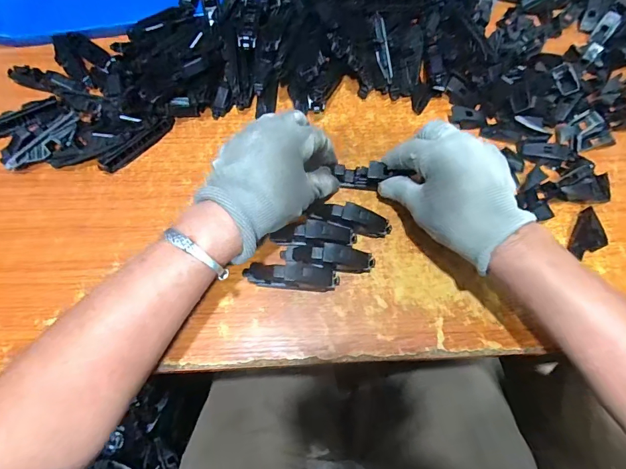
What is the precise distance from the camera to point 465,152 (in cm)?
29.0

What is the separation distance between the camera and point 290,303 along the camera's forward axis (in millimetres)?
337

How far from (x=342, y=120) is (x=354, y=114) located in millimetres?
15

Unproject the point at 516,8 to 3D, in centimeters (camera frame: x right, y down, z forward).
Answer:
(25.0, -27.7, 47.4)

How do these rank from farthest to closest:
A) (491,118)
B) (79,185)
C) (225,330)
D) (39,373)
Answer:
(491,118) > (79,185) > (225,330) > (39,373)

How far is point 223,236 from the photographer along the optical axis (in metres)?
0.278

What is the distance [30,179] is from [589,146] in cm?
56.7

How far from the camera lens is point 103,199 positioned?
0.371 m

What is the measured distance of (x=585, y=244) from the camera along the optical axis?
353 mm

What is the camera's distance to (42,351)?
0.760 ft

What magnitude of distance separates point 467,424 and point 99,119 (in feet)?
1.613

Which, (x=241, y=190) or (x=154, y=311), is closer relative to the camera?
(x=154, y=311)

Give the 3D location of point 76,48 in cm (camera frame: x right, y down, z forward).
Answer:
(-25.4, -20.0, 41.4)

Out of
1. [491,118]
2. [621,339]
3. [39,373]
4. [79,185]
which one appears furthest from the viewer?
[491,118]

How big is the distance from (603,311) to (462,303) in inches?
4.13

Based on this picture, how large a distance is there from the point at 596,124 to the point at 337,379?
39.1 cm

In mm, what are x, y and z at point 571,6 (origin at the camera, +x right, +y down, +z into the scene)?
(315, -278, 470)

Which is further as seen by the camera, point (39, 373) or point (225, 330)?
point (225, 330)

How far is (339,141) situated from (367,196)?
0.071 metres

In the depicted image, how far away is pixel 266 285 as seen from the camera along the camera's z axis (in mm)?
340

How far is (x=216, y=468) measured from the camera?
399 millimetres

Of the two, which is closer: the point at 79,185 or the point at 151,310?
the point at 151,310

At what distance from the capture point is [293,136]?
0.998 ft
